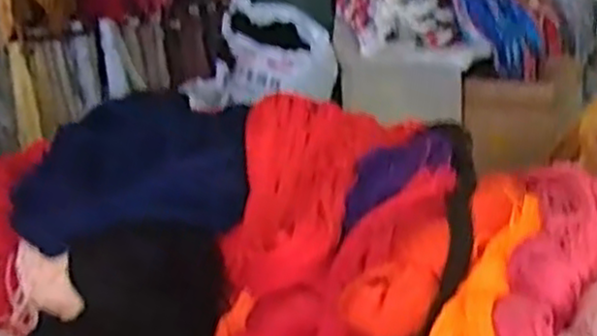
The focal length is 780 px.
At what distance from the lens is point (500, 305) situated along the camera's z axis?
64.4cm

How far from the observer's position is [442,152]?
33.73 inches

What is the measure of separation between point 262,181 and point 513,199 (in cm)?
28.0

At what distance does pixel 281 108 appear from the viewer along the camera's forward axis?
3.243ft

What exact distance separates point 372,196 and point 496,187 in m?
0.13

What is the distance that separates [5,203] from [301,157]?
357 millimetres

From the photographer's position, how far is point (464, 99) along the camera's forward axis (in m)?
2.57

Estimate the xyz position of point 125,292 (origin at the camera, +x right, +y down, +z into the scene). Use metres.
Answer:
(-0.183, 0.133, 0.840)

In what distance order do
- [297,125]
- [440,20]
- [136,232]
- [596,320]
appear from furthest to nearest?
[440,20] > [297,125] > [136,232] > [596,320]

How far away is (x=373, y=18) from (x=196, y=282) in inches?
71.48

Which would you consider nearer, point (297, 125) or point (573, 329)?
point (573, 329)

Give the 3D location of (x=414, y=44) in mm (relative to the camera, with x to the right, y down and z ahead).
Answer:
(382, -409, 2548)

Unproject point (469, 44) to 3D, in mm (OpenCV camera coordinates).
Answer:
(557, -405, 2505)

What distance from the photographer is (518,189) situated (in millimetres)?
810

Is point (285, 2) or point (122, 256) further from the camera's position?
point (285, 2)

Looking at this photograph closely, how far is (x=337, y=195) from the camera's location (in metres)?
0.83

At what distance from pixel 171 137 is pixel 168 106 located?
0.04 meters

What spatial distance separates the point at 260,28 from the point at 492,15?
798 millimetres

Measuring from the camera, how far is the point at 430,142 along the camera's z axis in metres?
0.87

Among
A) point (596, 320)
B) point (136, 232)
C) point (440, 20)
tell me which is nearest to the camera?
point (596, 320)

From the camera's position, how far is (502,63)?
267.2cm

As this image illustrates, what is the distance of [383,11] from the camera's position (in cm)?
251.8
